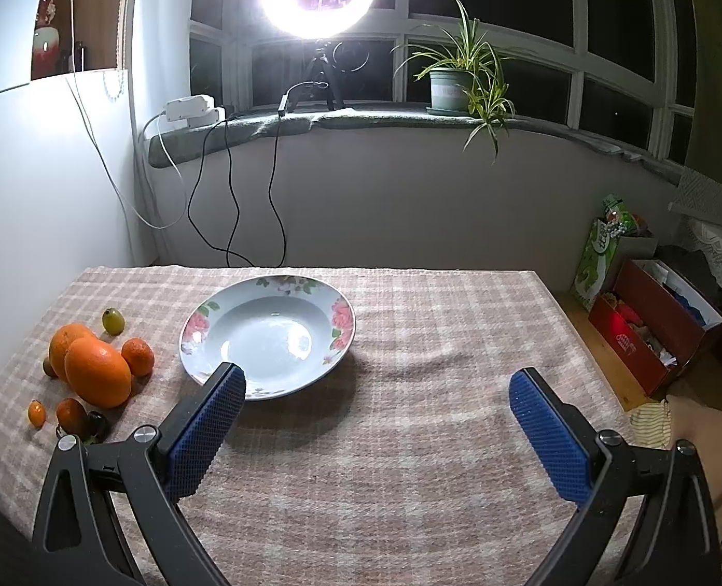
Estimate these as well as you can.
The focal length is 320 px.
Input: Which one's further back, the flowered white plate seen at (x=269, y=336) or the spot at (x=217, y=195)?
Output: the spot at (x=217, y=195)
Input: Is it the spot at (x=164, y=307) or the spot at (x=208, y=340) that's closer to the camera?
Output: the spot at (x=208, y=340)
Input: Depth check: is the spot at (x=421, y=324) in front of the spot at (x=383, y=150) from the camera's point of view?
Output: yes
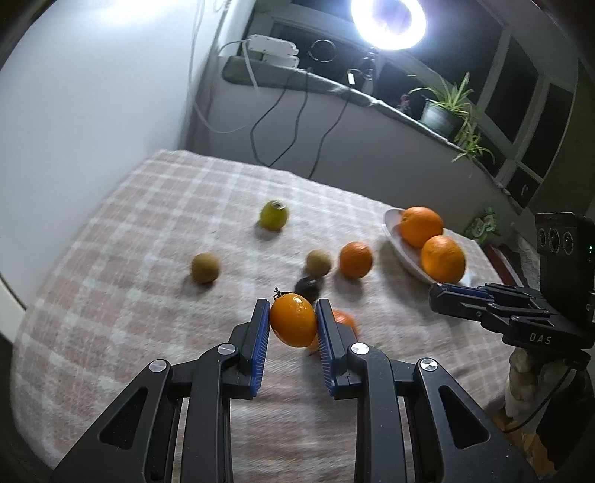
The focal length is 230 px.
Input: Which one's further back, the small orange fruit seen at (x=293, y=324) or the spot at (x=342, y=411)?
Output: the spot at (x=342, y=411)
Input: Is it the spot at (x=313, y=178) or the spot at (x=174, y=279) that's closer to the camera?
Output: the spot at (x=174, y=279)
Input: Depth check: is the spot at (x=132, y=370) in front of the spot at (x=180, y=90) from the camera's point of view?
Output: yes
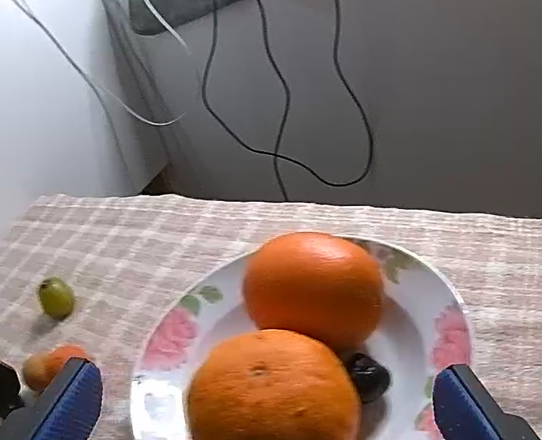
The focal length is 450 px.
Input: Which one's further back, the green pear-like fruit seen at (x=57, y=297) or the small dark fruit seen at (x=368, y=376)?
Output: the green pear-like fruit
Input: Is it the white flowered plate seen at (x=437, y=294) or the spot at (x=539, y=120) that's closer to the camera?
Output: the white flowered plate seen at (x=437, y=294)
